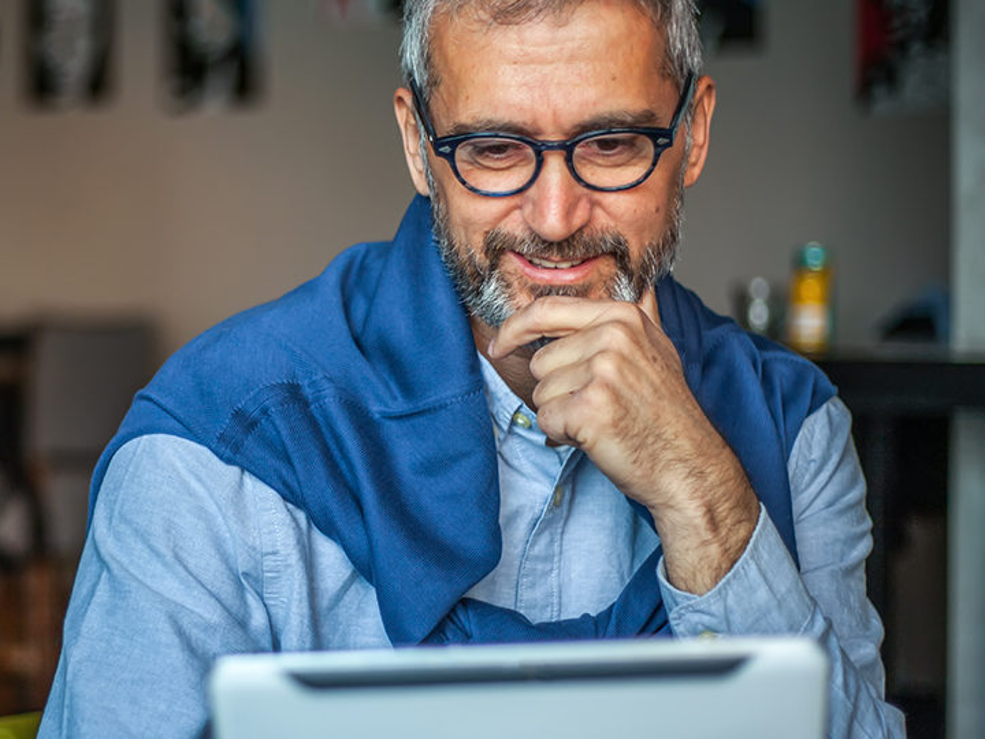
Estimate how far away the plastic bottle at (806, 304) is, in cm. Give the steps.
Edges: (813, 241), (807, 353)
True span ≈ 22.8 cm
Apparent span = √((813 - 807)² + (353 - 241)²) = 112 px
Focal length ≈ 1340 px
Distance from the camera = focal length × true span / apparent span = 1340 × 22.8 / 112 = 272.8 cm
